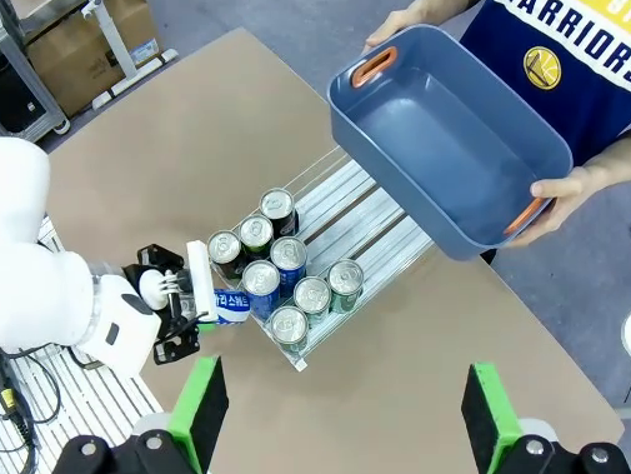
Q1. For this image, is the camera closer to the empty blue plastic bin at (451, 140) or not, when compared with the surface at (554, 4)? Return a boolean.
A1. False

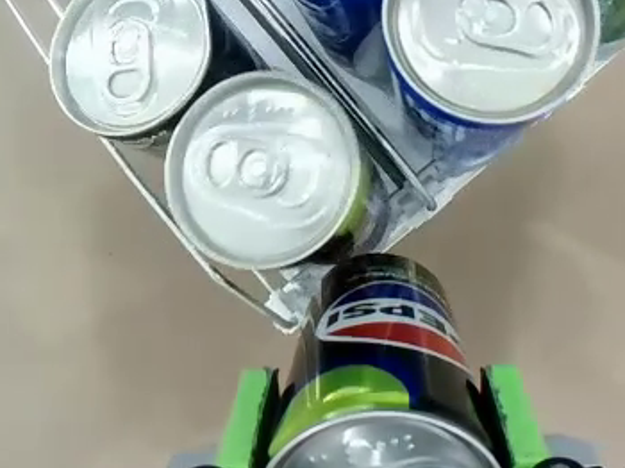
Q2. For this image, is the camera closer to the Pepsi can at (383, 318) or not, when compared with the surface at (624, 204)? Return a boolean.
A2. True

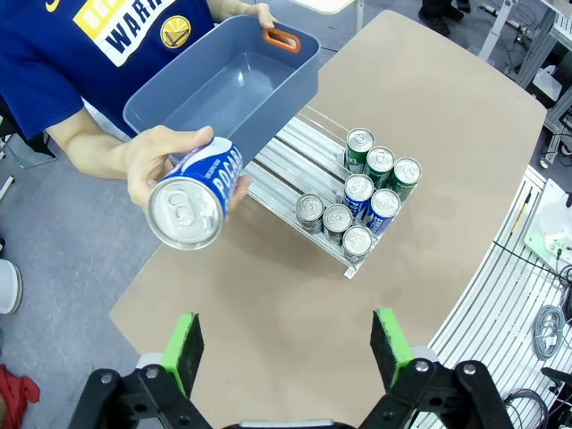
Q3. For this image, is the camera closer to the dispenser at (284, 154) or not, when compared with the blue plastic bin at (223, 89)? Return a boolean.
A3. False

